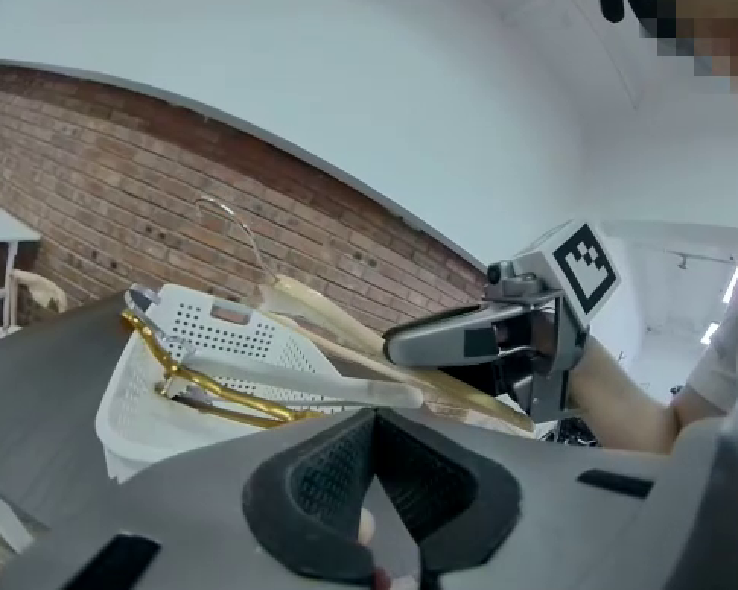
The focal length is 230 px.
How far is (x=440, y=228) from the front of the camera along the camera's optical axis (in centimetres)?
89.1

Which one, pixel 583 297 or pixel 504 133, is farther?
pixel 504 133

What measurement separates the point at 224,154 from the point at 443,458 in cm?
101.4

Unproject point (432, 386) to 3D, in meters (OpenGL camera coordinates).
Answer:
(0.049, -0.071, -0.167)

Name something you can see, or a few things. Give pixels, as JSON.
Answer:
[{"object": "clear plastic hanger", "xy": [341, 391]}, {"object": "gold metal hanger", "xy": [209, 403]}]

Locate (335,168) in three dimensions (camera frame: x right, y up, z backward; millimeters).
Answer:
(-116, 437, -726)

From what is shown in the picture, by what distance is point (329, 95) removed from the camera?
2.125 feet

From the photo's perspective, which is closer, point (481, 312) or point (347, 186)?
point (481, 312)

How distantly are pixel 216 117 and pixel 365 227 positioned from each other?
0.70m

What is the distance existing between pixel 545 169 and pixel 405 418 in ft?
5.15

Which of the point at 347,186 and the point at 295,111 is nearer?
the point at 295,111

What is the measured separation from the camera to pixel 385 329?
3.423 feet

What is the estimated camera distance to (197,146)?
647 mm

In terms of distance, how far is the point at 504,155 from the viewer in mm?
920

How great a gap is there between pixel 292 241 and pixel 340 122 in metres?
0.46

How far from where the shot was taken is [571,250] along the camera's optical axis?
0.428ft

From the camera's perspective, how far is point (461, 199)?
0.89 meters

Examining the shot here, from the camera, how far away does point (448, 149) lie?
2.712 feet
